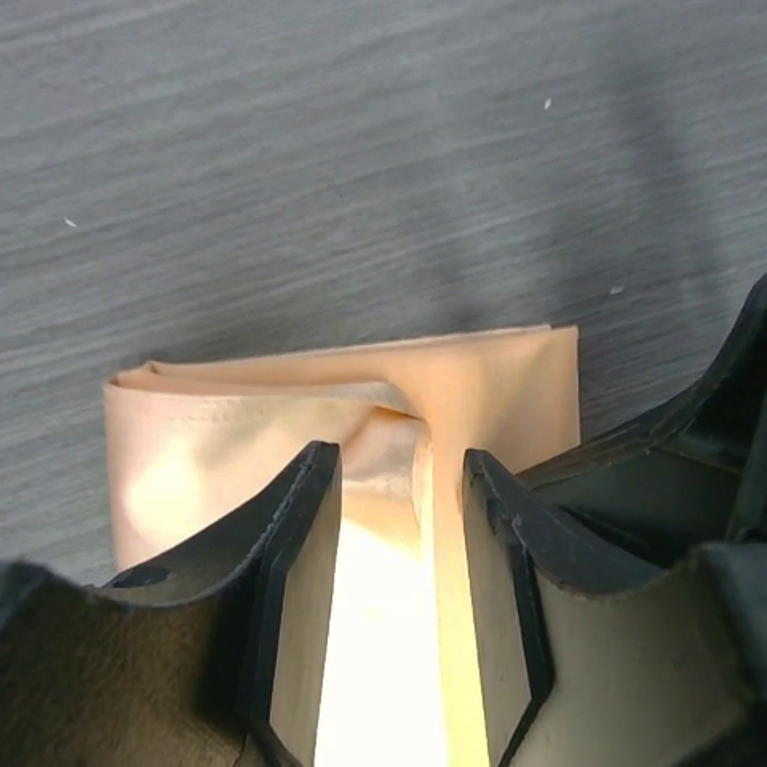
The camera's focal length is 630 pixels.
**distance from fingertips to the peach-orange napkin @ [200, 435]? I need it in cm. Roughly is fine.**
7

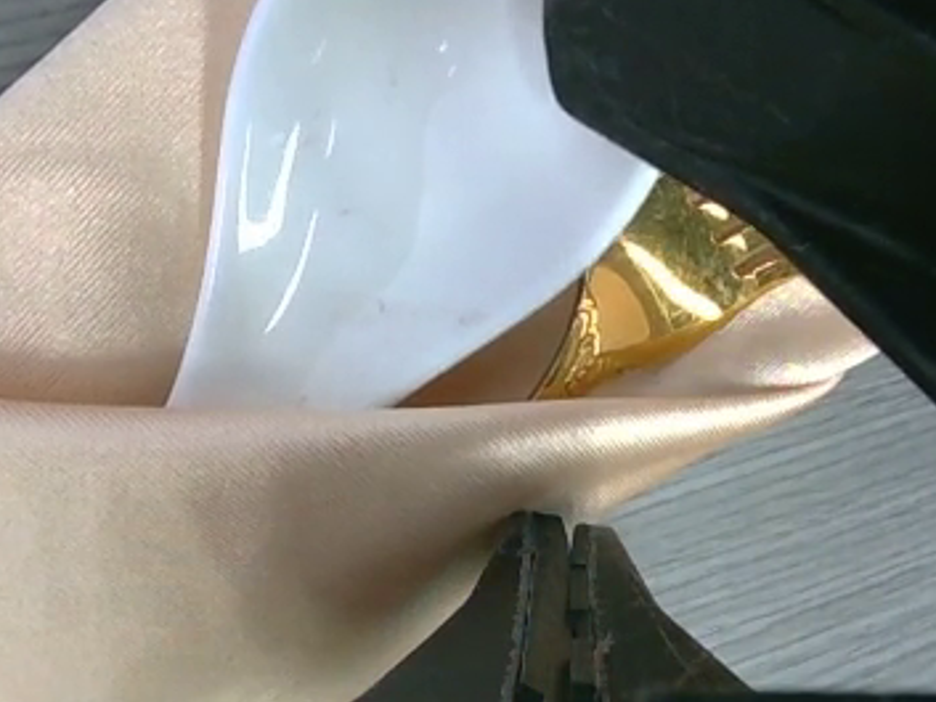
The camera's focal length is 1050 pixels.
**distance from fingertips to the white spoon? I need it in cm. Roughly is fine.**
6

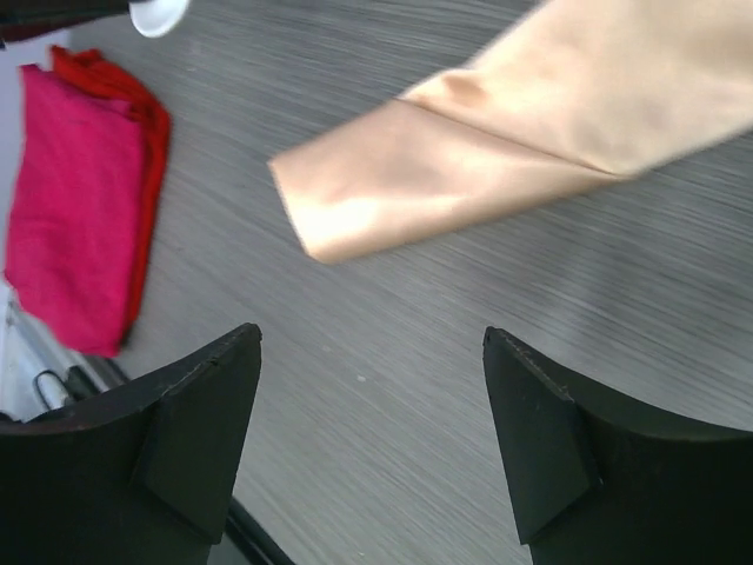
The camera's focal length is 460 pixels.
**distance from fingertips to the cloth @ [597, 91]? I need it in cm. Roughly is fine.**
15

